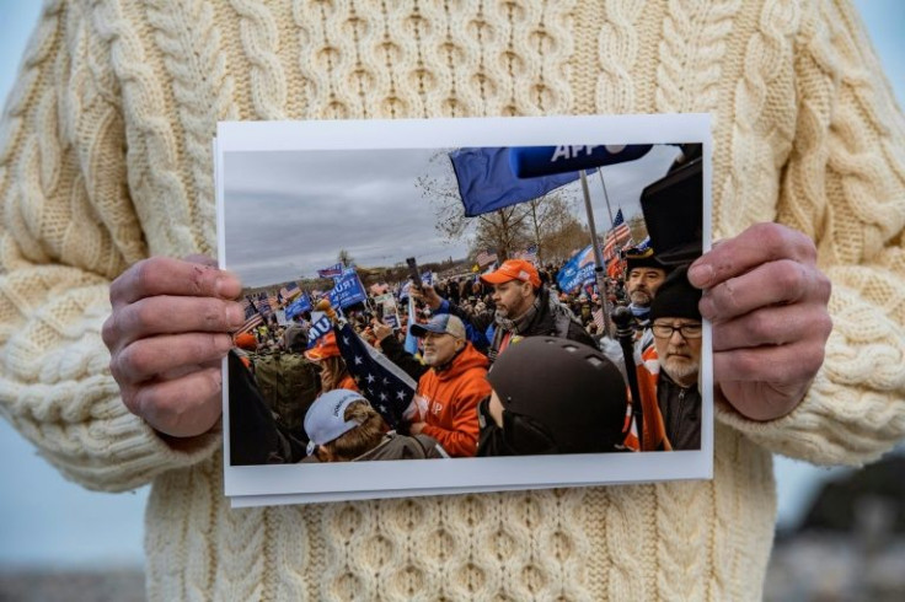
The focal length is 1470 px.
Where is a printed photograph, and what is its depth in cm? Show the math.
Location: (462, 304)
Edge pixels: (248, 311), (699, 293)
Span in the image = √((699 − 248)² + (311 − 293)²) = 451 px
Physical span ≈ 22.5 cm
Distance from the camera = focal length × physical span ÷ span in the image = 1470 × 22.5 ÷ 451 = 73.3 cm
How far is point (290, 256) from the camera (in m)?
0.726
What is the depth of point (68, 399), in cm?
80.2
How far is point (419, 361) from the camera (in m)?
0.735
